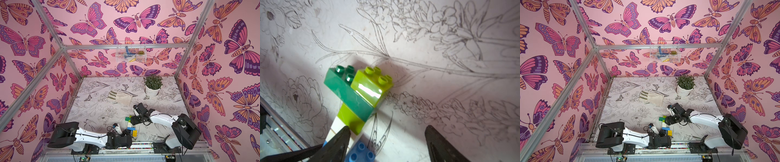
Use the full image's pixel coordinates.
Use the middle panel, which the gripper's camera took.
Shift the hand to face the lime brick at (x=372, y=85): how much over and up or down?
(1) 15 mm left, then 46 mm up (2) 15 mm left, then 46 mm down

(1) 15 mm left, then 46 mm up

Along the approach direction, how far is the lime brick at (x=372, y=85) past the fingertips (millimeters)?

10 mm

